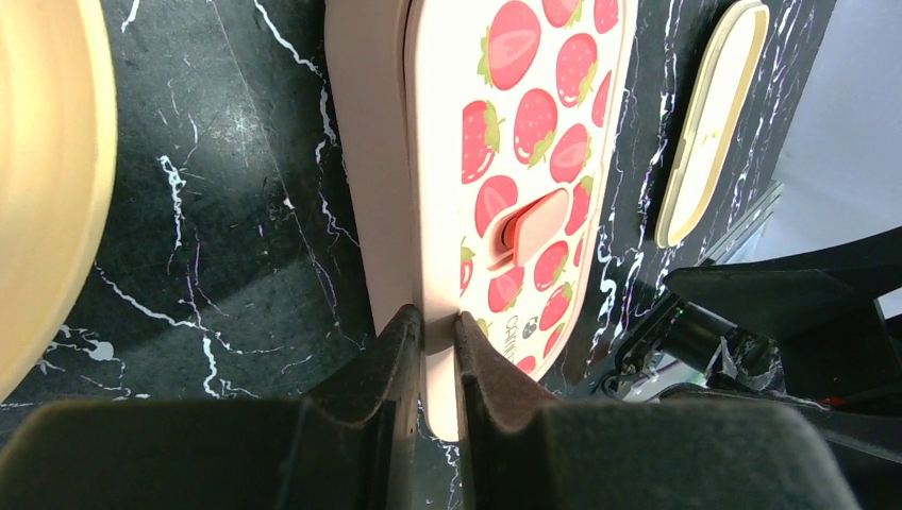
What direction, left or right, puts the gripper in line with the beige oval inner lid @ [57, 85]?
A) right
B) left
B
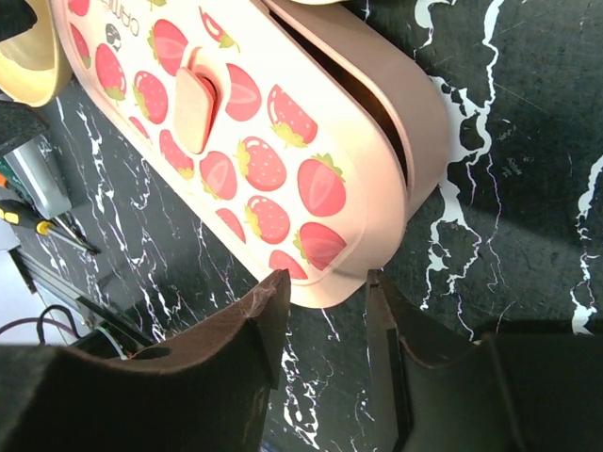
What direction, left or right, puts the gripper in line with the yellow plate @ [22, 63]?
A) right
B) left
B
